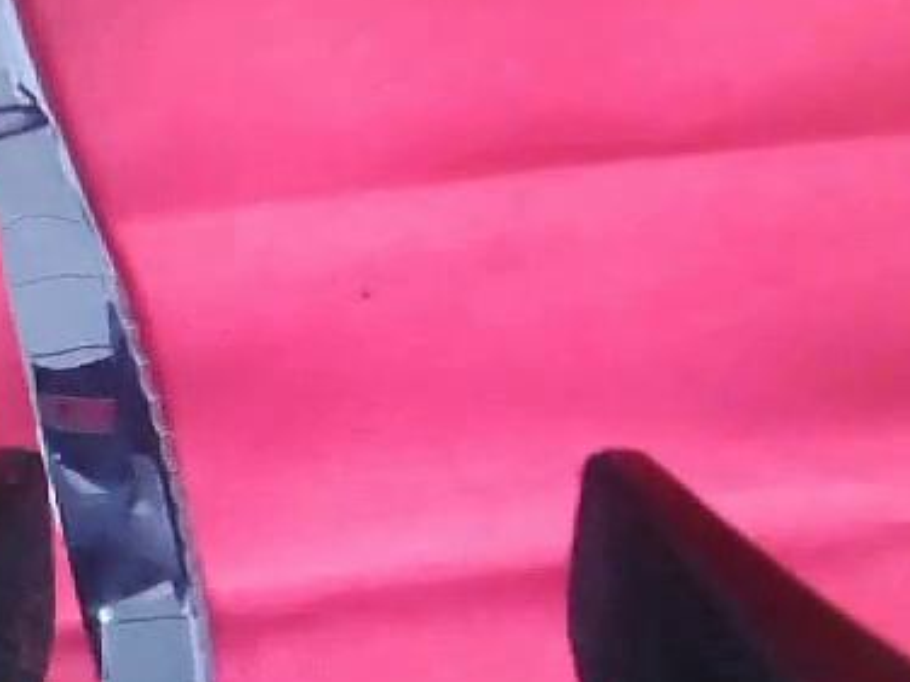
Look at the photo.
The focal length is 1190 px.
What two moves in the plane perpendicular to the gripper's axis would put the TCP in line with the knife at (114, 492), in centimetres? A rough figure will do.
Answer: The gripper should go 3 cm to the left and 2 cm down.
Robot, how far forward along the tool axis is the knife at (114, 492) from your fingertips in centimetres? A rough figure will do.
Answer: Around 4 cm to go.
